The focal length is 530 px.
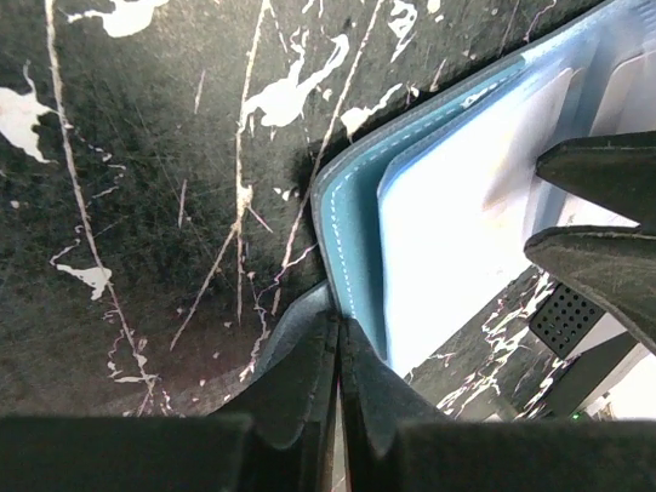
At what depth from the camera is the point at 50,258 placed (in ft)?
0.29

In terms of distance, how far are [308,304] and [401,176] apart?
0.05 m

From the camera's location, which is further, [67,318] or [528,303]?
[528,303]

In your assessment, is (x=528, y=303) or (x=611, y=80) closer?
(x=611, y=80)

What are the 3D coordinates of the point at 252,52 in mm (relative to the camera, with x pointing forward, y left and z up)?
(83, 12, 30)

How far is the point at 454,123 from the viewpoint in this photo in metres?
0.11

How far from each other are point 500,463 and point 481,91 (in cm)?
9.8

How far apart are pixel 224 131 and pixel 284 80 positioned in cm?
1.3

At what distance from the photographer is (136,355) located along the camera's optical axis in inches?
4.55

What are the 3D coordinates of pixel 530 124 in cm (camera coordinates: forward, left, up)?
(12.8, -5.0, 3.0)

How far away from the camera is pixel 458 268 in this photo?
15.8 cm

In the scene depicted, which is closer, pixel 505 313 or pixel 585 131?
pixel 585 131

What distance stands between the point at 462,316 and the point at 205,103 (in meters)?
0.13

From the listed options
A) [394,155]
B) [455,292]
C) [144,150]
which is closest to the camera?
[144,150]

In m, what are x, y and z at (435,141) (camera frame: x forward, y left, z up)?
(0.112, -0.023, 0.022)

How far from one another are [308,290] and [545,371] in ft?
1.04

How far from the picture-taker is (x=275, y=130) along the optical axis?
0.315ft

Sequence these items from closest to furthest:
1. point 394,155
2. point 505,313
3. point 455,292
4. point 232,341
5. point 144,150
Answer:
1. point 144,150
2. point 394,155
3. point 232,341
4. point 455,292
5. point 505,313

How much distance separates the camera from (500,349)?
27.7cm

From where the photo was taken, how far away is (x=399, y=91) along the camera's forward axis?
107mm

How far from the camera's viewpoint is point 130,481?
31mm

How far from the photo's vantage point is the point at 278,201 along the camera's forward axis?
10.9 centimetres
